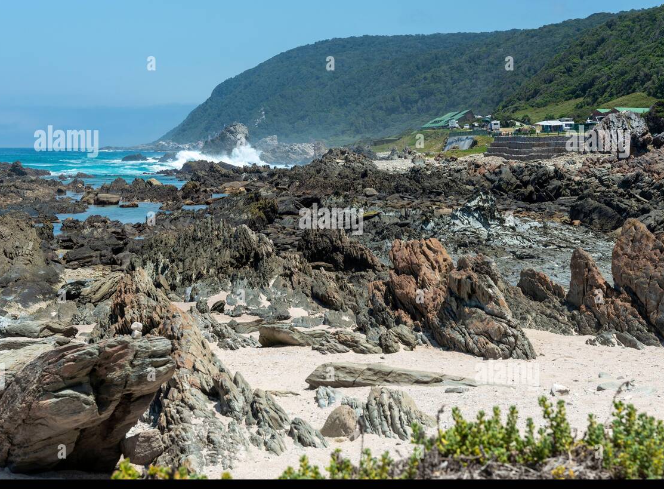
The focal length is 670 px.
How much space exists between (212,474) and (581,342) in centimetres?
869

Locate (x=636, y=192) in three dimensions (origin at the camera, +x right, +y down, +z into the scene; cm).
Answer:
(1592, -271, 3500)

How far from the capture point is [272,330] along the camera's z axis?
13.3 m

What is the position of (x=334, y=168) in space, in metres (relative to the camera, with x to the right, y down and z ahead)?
(0.24, -6.21, 54.49)

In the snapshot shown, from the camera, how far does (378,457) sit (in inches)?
295

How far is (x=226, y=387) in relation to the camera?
895 centimetres

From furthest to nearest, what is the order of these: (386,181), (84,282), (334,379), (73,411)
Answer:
(386,181)
(84,282)
(334,379)
(73,411)

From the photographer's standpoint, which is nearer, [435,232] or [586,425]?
[586,425]

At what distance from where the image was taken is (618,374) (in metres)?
10.9

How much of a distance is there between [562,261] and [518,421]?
17054 mm

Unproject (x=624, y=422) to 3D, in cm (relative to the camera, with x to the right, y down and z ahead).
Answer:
(268, 163, 613)

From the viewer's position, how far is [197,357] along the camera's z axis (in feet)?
31.6

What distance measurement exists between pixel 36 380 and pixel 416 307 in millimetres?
9213

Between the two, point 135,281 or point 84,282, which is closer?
point 135,281

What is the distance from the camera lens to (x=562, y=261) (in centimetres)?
2427

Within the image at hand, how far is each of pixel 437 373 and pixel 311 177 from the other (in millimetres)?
38920

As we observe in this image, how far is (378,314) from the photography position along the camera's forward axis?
1479 cm

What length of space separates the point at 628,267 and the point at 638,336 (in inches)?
67.8

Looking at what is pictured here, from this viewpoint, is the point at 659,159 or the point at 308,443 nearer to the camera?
the point at 308,443

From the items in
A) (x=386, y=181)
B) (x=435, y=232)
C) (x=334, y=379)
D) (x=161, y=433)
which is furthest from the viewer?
(x=386, y=181)

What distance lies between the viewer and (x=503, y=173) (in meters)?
41.9

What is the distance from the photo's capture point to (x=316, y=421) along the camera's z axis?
8.97m

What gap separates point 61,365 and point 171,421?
208 centimetres
